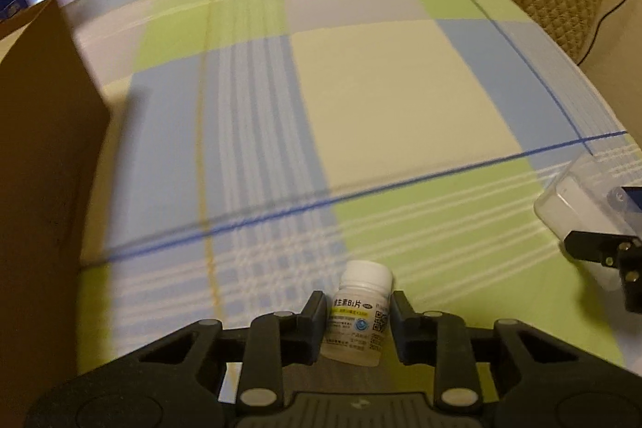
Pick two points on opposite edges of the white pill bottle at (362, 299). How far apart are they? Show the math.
True span ≈ 4.6 cm
Edge pixels: (347, 363), (372, 262)
Span in the image = √((372 - 347)² + (363 - 262)²) = 104 px
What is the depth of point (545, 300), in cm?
18.2
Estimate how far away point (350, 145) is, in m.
0.219
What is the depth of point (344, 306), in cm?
14.2
